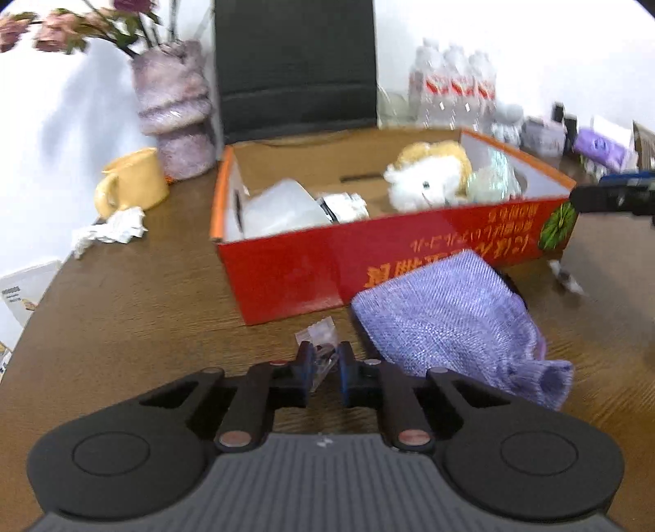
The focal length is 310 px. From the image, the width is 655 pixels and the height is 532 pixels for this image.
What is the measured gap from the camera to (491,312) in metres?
0.164

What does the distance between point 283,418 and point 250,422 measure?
0.101 m

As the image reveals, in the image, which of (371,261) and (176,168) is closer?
(371,261)

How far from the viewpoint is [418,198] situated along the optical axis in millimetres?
279

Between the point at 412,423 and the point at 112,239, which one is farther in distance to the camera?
the point at 112,239

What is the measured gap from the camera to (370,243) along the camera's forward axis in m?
0.185

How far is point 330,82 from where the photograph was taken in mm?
417

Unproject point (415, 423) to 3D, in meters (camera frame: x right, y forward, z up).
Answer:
(0.021, 0.065, -0.035)

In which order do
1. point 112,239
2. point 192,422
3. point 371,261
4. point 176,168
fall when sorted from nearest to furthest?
point 192,422 < point 371,261 < point 112,239 < point 176,168

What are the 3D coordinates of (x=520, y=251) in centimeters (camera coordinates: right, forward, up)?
(17.2, 23.3, 2.1)

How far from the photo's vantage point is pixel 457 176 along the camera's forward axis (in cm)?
29.4

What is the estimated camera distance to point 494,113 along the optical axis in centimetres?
54.6

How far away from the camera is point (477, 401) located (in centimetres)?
7.6

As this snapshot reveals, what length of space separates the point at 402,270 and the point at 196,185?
0.376 m

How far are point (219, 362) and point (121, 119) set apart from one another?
58.7 cm

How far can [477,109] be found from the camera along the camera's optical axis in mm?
536

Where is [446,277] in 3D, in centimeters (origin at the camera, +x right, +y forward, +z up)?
(7.8, 19.1, -0.2)

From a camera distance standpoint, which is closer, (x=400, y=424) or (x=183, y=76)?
(x=400, y=424)

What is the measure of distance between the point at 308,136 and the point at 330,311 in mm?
241

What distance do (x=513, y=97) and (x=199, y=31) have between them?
668 mm

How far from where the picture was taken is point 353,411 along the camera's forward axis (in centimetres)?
15.7

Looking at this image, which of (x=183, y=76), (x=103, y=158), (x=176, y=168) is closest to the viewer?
(x=183, y=76)

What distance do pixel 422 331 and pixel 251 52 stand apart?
1.501 ft
